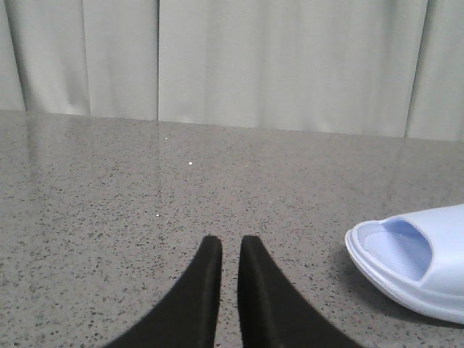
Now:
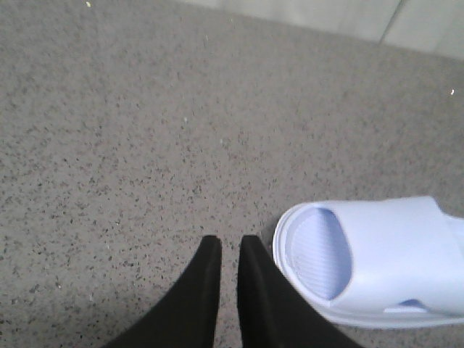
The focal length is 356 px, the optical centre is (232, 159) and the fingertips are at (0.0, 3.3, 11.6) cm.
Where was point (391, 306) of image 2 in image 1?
out of view
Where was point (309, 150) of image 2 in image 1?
[363, 202]
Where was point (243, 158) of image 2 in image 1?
[300, 207]
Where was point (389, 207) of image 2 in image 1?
[461, 209]
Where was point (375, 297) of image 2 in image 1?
out of view
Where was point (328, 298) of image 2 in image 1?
[415, 279]
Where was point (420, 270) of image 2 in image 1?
out of view
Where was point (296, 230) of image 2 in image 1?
[366, 238]
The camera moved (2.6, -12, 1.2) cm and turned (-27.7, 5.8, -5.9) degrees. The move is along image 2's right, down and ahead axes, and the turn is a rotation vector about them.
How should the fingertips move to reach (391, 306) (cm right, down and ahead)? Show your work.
Match in image 1: out of view, so can't triangulate
Depth ≈ 23.8 cm
Right of the camera ≈ 10.5 cm
Down from the camera ≈ 9.7 cm
From the fingertips = (right, down, depth) - fingertips = (10.5, 9.7, 23.8) - (0.0, 3.3, 11.6) = (10.5, 6.4, 12.2) cm
Is that point where the fingertips would close? no
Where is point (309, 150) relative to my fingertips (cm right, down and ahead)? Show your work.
Match in image 1: (363, 202)
Lens distortion: small
With the camera's turn undone = (363, 202) rotated by (27.7, -5.8, 5.9) degrees = (332, 38)
Disparity in y = 38 - 150 = -112 px
Pixels from centre = 38 - 159 = -121 px
Depth = (focal length · move down - pixels from centre · move ahead) / disparity = (356 · (-12) - (-121) · 1.2) / (-112) = (-4272 - (-145.2)) / (-112) = -4126.8 / (-112) = 36.8 cm
Right of the camera = (x - centre x) · depth / focal length = (309 - 232) · 36.8 / 356 = 8.0 cm
Down from the camera = (y - centre y) · depth / focal length = (150 - 159) · 36.8 / 356 = -0.9 cm
From the fingertips = (right, down, depth) - fingertips = (8.0, -0.9, 36.8) - (0.0, 3.3, 11.6) = (8.0, -4.2, 25.2) cm
Is that point where the fingertips would close? no
